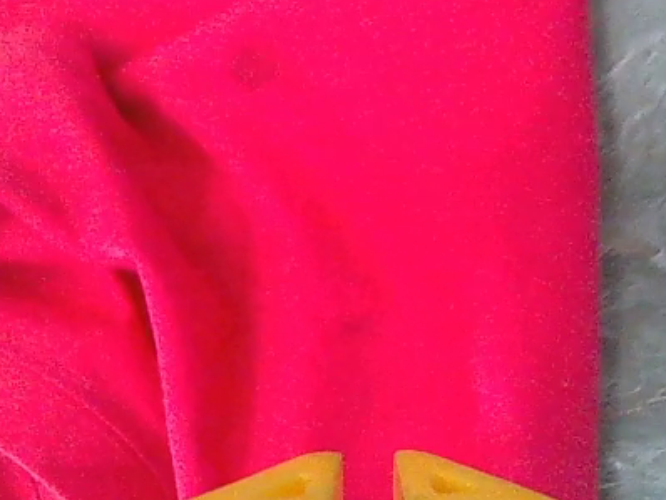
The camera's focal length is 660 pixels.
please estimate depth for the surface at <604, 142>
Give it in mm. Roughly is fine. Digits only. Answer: 147
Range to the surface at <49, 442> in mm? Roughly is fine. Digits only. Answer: 173
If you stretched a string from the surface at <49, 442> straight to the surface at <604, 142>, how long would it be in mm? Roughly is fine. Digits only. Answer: 157
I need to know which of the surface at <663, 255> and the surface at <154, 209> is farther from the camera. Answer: surface at <154, 209>
